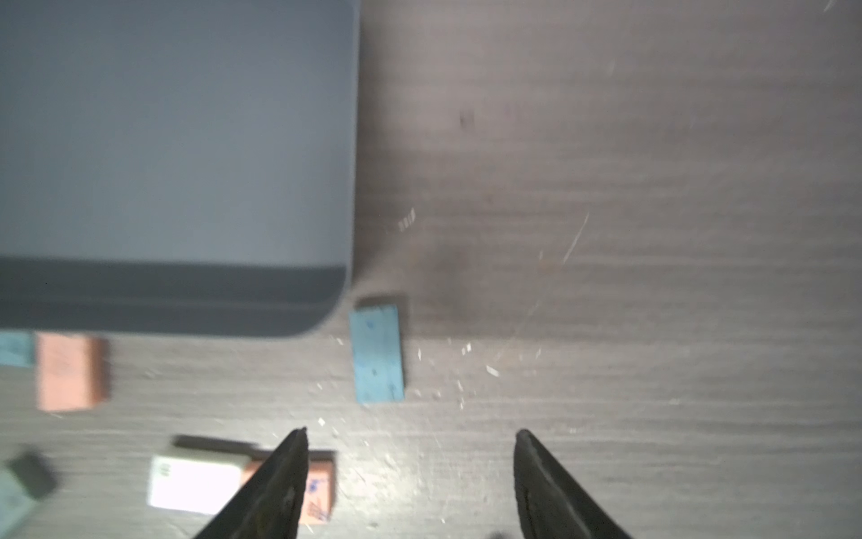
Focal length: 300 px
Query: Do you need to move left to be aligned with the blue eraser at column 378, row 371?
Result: yes
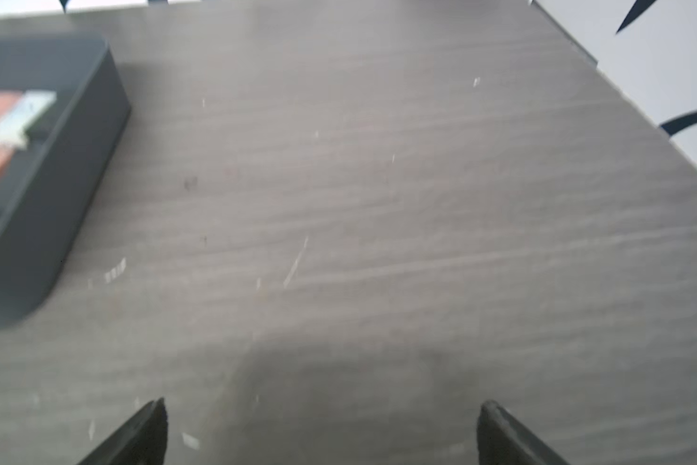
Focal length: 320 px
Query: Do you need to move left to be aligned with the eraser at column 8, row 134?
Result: yes
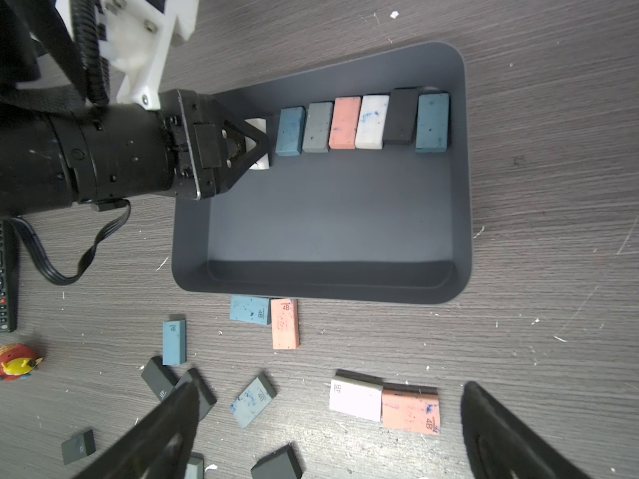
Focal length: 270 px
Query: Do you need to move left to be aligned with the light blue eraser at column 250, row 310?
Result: yes
